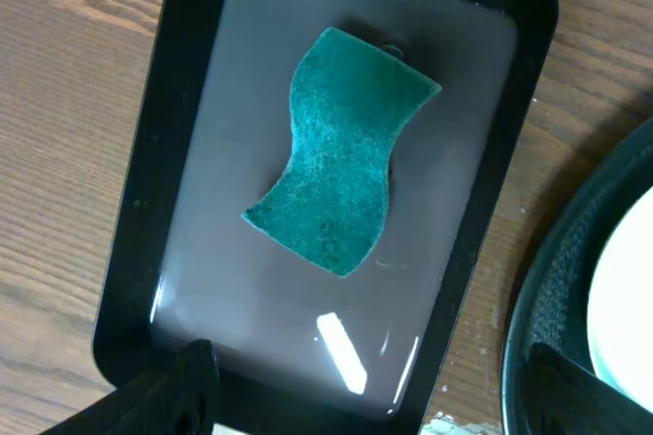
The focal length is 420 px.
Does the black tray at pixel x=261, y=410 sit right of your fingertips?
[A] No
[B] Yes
[A]
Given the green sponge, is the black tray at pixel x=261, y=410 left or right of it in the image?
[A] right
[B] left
[B]
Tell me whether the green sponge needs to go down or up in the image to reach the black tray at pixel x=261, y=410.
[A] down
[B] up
[A]
